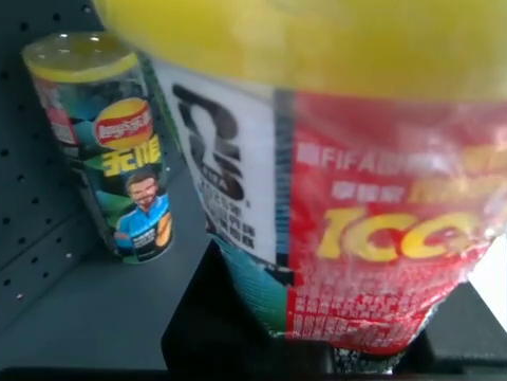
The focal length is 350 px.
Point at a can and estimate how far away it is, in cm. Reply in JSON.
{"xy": [83, 67], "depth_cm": 21.1}
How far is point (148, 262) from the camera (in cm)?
34.4
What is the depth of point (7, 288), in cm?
27.3
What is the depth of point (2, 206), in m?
0.251
